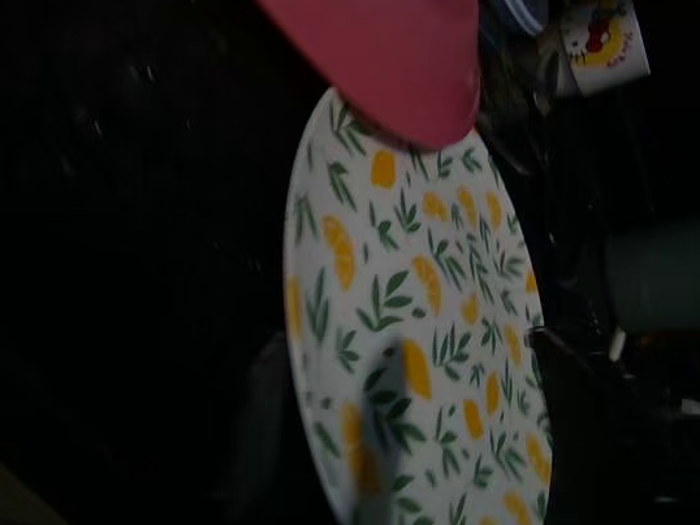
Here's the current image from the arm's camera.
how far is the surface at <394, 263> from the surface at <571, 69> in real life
36.1 centimetres
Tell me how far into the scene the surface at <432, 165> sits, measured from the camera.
22.8 centimetres
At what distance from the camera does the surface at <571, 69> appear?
45.3 centimetres
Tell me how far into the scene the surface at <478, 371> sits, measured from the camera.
19.7 centimetres
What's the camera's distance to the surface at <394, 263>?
19.0 centimetres
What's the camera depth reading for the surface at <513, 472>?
19.7 centimetres
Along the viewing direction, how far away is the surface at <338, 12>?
16.6 centimetres
